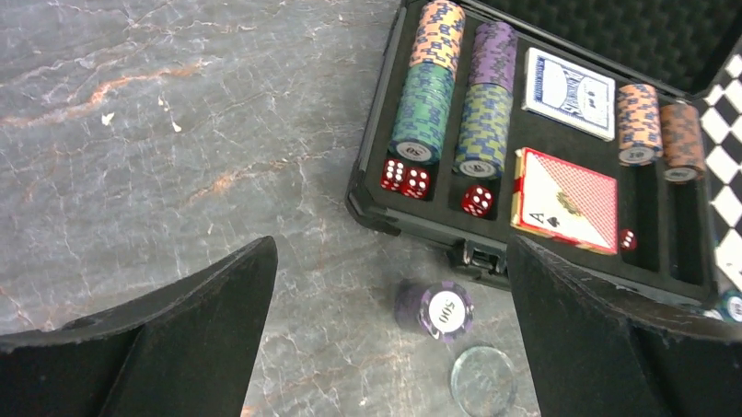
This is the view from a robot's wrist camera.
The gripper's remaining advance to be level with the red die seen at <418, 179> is twelve centimetres.
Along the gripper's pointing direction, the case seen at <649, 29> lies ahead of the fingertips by thirty centimetres.
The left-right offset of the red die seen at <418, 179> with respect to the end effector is two centimetres right.
